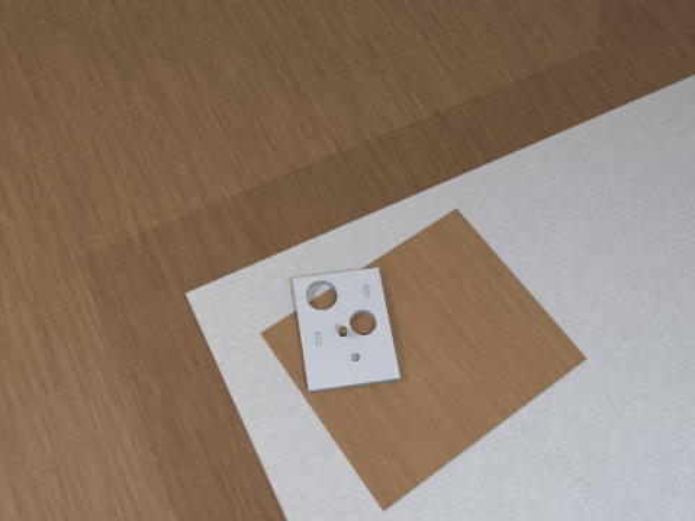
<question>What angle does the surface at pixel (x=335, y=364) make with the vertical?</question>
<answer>90°</answer>
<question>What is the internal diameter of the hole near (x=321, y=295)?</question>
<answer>50 mm</answer>
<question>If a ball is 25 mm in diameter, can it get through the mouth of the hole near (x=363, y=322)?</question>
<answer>yes</answer>
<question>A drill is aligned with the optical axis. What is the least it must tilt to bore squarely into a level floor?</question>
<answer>25°</answer>
